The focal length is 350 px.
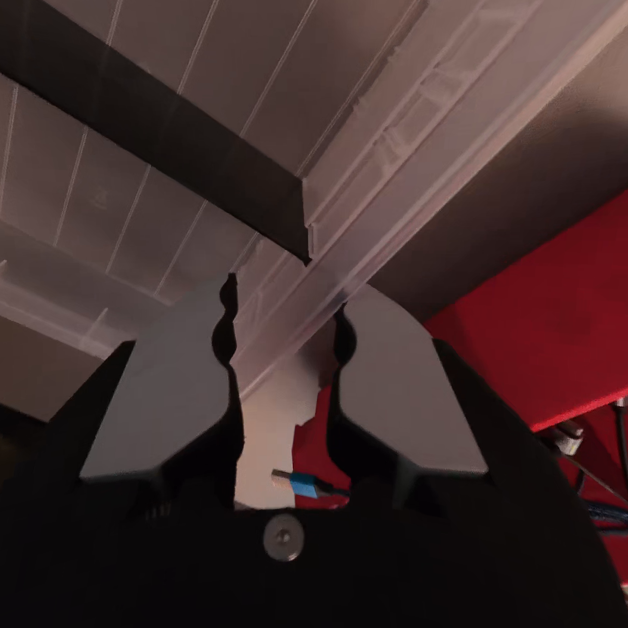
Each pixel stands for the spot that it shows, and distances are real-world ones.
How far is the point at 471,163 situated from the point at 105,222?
0.20 m

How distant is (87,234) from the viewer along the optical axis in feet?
0.68

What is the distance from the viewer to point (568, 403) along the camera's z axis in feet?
0.47

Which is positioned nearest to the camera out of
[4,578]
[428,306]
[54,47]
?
[4,578]

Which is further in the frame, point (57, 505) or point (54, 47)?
point (54, 47)

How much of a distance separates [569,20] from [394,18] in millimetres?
92

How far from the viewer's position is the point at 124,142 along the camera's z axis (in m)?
0.11

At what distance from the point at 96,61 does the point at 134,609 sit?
0.588 ft

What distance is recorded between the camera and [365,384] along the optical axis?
0.271ft

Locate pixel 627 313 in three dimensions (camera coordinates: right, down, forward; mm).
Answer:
(123, -2, 149)

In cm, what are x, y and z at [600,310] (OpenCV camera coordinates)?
(12.0, -0.3, 15.7)

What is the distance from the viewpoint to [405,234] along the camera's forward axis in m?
0.10

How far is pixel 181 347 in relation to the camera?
89 mm

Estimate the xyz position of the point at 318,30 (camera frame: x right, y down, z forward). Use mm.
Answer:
(1, -123, 143)

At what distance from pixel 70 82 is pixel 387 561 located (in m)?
0.16

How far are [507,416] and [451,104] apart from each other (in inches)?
3.35

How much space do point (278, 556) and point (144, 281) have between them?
218 millimetres

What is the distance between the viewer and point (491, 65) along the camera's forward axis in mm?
92

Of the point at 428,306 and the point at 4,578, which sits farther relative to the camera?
the point at 428,306

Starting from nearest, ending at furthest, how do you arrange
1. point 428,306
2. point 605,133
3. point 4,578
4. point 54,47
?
point 4,578
point 54,47
point 605,133
point 428,306

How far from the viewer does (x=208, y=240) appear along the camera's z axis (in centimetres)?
21.0

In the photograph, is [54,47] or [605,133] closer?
[54,47]

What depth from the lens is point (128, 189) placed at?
0.619ft
